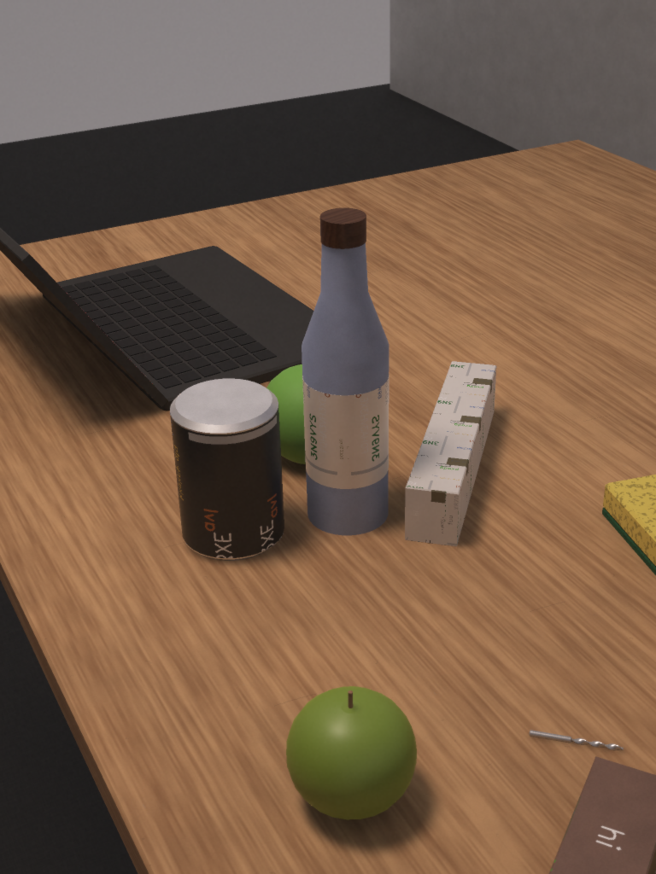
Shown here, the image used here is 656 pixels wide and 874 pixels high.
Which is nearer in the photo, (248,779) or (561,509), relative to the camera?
(248,779)

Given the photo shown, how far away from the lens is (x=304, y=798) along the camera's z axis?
2.067 ft

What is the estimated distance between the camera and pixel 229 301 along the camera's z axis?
3.953 ft

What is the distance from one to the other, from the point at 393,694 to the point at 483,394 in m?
0.31

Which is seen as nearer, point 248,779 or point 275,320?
point 248,779

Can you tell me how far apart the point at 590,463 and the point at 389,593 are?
9.13 inches

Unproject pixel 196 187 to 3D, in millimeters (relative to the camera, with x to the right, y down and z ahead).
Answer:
(-477, -903, 4360)

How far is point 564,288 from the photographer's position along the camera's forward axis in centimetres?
124.4

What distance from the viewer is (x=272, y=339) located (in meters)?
1.13

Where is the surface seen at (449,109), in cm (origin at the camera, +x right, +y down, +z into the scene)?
(51.1, -137.4, 505.9)

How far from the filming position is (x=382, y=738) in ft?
2.02

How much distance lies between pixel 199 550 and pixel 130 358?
309 millimetres

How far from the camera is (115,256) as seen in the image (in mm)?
1349

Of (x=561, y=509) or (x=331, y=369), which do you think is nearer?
(x=331, y=369)

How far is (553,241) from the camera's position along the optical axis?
4.464 ft

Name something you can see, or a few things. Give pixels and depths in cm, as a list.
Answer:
- bottle [345,387]: 81.0 cm

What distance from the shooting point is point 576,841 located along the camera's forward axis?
58.0 cm

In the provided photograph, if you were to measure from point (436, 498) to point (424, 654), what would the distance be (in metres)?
0.12
